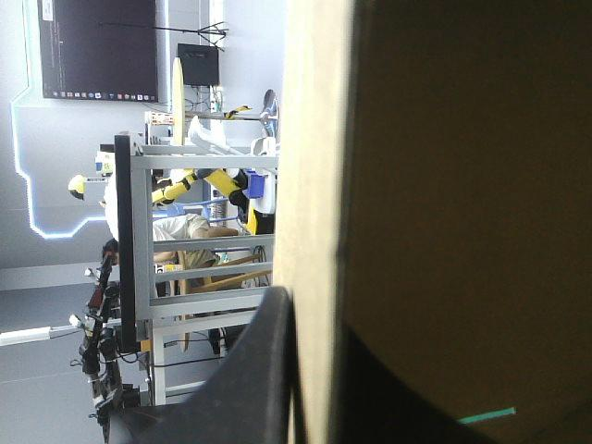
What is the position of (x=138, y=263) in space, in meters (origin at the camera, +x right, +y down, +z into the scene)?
(-0.717, 0.298, 2.142)

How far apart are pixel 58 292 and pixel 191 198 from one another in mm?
1796

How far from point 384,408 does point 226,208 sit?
4967 millimetres

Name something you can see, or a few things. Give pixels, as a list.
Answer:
- box [314,139]

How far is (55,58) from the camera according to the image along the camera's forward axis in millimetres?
5139

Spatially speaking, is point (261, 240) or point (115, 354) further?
point (261, 240)

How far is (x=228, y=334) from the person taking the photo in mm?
3358

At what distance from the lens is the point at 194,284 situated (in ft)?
13.548

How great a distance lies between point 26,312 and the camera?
15.776ft

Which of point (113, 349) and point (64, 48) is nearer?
point (113, 349)

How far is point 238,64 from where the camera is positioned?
4612 mm

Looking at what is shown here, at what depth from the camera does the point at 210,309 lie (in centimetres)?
231.4

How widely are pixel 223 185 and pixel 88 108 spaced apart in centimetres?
210.8

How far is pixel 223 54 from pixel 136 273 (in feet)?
11.473

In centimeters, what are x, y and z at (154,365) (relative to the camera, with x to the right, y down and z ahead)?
(-73.1, 88.3, 244.1)

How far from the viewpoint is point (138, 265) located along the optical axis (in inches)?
84.44

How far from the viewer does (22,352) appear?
413.0 cm

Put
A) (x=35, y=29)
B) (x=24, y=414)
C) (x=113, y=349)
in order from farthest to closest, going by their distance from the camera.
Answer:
(x=35, y=29)
(x=24, y=414)
(x=113, y=349)
